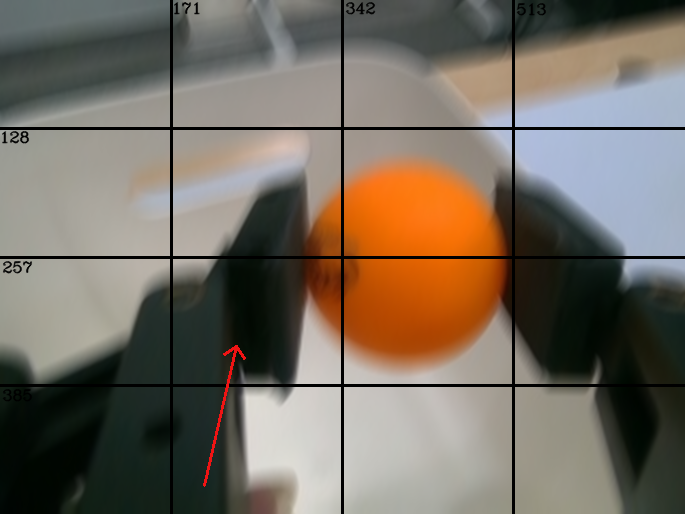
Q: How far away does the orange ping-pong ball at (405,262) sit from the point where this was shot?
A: The camera is 9.1 cm from the orange ping-pong ball at (405,262).
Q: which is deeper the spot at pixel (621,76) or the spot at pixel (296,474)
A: The spot at pixel (621,76), it's more distant.
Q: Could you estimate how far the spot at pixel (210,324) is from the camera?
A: That's 6.9 cm.
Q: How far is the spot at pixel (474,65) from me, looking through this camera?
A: Around 48.2 cm.
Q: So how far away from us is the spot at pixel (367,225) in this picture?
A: Somewhere near 9.5 cm.
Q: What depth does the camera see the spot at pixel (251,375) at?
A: Its depth is about 8.9 cm.
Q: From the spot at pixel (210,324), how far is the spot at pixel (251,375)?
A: My estimate is 2.4 cm.
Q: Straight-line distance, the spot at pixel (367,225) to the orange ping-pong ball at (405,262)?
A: About 1.1 cm apart.
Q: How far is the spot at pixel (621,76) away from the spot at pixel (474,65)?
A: They're about 16.1 cm apart.
